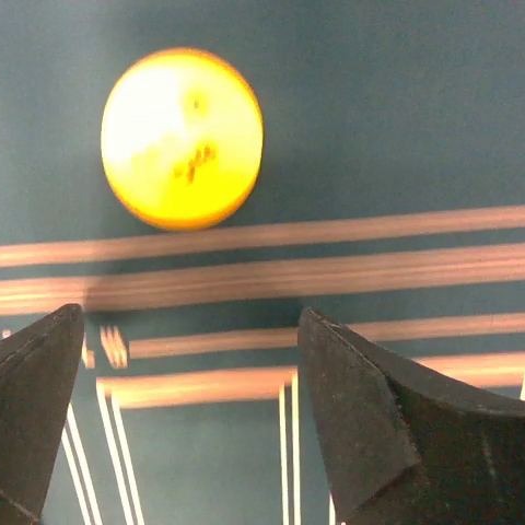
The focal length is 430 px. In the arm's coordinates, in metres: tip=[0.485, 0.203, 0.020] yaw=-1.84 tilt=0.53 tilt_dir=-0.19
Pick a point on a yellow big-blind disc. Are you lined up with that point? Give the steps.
Yellow big-blind disc: at (183, 115)
Where the gripper would land: (191, 307)
Gap right in the picture ≈ -0.003 m
Gap up in the picture ≈ 0.066 m
Picture right, in the arm's axes = (cos(yaw), sin(yaw)) = (cos(-1.84), sin(-1.84)) = (-0.266, -0.964)
Picture up, in the arm's axes = (-sin(yaw), cos(yaw)) = (0.964, -0.266)
Move = gap right × picture right + gap up × picture up = -0.003 × (-0.266, -0.964) + 0.066 × (0.964, -0.266) = (0.064, -0.015) m
Goal = tip + move = (0.485, 0.203) + (0.064, -0.015) = (0.549, 0.188) m
Distance to move = √(0.064² + (-0.015)²) = 0.066 m
Lined up (within 0.02 m)? 0.066 ≥ 0.02, so no
